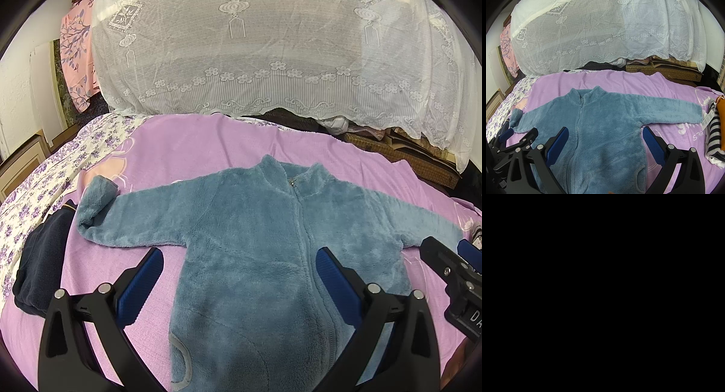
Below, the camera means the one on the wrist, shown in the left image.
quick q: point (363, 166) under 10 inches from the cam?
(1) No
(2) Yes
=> (1) No
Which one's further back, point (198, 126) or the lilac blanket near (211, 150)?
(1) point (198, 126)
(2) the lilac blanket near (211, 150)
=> (1) point (198, 126)
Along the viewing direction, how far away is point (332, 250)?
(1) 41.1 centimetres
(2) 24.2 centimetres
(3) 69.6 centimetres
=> (2) 24.2 centimetres
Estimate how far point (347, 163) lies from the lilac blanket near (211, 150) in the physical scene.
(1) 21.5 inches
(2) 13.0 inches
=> (2) 13.0 inches
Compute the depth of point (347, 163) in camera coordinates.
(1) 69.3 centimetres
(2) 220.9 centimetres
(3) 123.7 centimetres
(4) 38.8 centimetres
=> (4) 38.8 centimetres
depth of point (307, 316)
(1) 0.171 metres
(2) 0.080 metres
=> (1) 0.171 metres
